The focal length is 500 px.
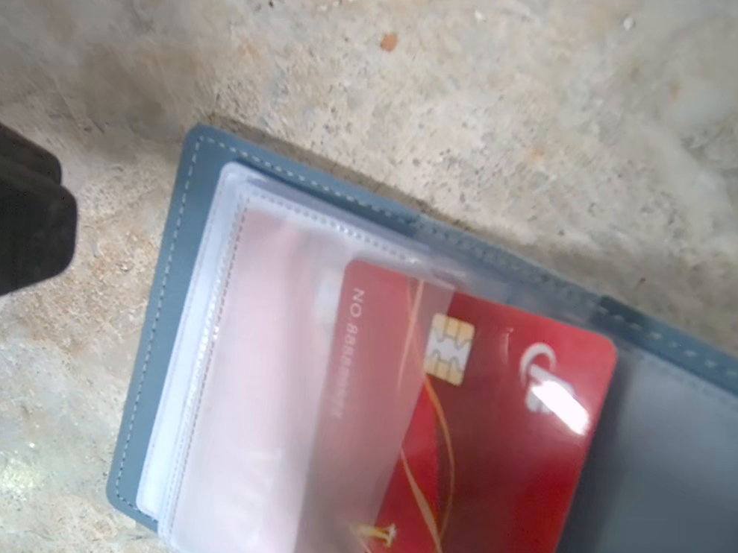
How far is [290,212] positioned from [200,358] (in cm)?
4.3

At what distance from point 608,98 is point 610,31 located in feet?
0.038

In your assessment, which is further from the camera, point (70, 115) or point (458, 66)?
point (70, 115)

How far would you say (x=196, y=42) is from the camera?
12.6cm

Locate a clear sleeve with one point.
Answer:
(254, 392)

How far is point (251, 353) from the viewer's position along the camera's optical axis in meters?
0.118

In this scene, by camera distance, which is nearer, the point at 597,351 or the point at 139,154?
the point at 597,351

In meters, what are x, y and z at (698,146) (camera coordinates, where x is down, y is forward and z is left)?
(-0.023, 0.102, -0.063)

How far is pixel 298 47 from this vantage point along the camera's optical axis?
120mm

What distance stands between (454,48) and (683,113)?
46 millimetres

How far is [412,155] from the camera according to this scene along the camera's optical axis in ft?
0.378

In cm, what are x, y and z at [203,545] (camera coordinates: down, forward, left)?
(6.7, 12.5, 4.4)

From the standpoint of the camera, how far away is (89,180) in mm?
137

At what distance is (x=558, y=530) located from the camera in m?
0.081

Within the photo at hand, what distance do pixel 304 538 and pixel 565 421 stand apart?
0.216ft

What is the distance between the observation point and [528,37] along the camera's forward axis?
0.108m

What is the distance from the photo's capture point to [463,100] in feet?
0.367
